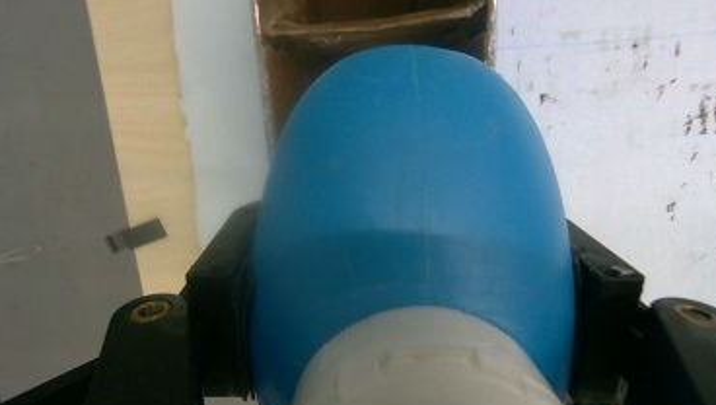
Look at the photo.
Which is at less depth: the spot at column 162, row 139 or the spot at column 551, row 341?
the spot at column 551, row 341
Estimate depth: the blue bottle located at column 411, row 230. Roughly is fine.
3 inches
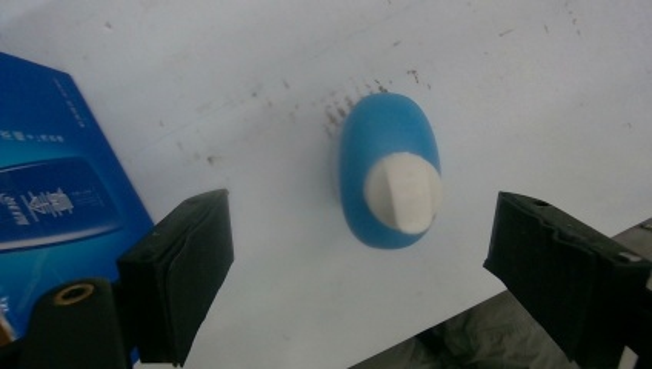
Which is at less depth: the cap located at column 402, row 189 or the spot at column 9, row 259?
the cap located at column 402, row 189
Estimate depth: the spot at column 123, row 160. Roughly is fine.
13 inches
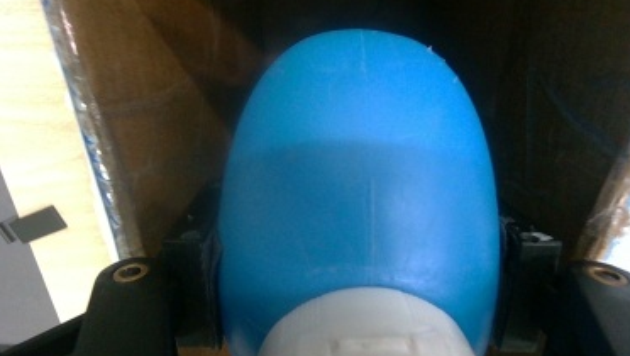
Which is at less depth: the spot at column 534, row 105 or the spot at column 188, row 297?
the spot at column 188, row 297
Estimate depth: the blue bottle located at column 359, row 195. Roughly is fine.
3 inches
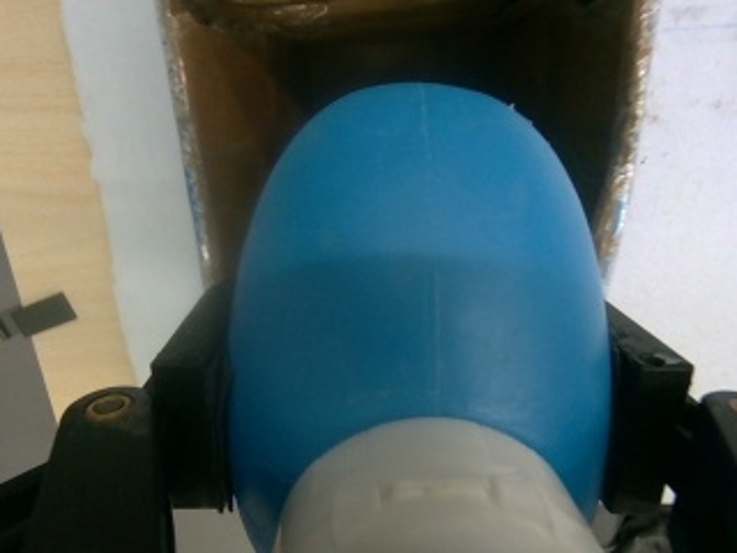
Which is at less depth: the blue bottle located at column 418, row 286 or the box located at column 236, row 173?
the blue bottle
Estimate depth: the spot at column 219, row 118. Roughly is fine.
5 inches
